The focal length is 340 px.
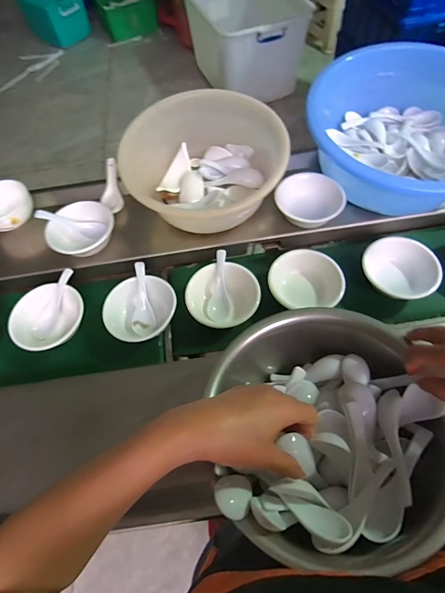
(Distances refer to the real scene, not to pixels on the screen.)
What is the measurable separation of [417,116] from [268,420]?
2.118 feet

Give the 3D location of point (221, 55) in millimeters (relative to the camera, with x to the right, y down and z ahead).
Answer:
(-8, -1443, 2061)

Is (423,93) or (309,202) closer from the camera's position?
(309,202)

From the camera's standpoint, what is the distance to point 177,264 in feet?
2.040

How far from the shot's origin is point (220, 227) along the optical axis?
0.569 meters

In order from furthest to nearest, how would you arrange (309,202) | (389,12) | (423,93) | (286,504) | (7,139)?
(7,139) → (389,12) → (423,93) → (309,202) → (286,504)

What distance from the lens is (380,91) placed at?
710mm

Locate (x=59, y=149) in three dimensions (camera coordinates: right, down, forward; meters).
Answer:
(-1.022, -0.920, 2.162)

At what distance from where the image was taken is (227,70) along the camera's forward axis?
203.7 centimetres

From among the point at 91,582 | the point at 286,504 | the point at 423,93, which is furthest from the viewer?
the point at 91,582

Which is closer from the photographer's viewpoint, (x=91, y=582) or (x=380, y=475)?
(x=380, y=475)

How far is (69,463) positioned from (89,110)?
2.488 meters

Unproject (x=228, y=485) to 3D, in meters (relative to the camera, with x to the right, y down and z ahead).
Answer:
(0.006, 0.177, 0.323)

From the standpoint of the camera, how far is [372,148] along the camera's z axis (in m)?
0.627

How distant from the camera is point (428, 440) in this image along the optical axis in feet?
1.126

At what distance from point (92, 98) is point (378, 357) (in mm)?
2683

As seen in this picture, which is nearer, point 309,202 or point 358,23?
point 309,202

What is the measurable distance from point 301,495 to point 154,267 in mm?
422

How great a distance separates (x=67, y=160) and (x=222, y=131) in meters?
1.877

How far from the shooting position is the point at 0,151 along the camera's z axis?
86.74 inches

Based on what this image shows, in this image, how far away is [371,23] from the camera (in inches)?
57.01

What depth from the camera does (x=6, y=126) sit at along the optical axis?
7.418 ft

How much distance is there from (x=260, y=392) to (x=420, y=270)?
0.389 m
